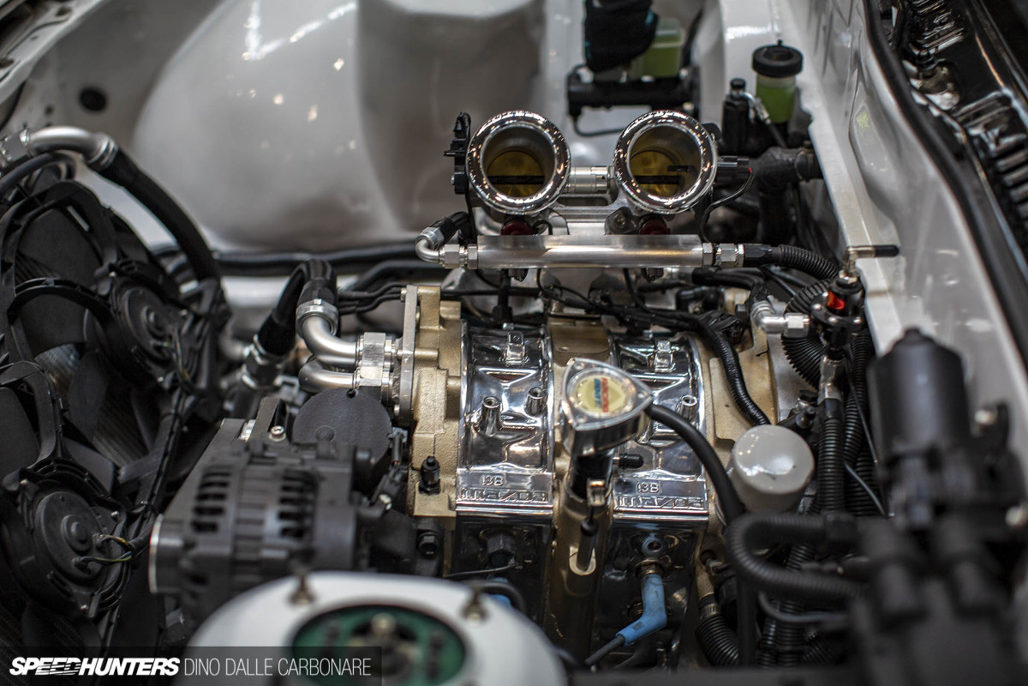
State how much farther from the camera the rotary engine at pixel column 531, row 383 is than the spot at pixel column 987, row 182. Tell me briefly. That's about 142 millimetres.
Report the depth value at the spot at pixel column 262, row 550. Tell me briefly. Roughly 803 millimetres from the viewpoint.
Camera-to-spot at pixel column 590, row 446 range? Tell me briefly. Close to 875 millimetres.
Report the depth value at the spot at pixel column 1022, row 249. Tell me briefly. It's roughly 825 millimetres from the lens.
Judging from the image, how far is the rotary engine at pixel column 531, row 383 from the spot at pixel column 262, row 550? Tell me briefly. Just about 268 millimetres.
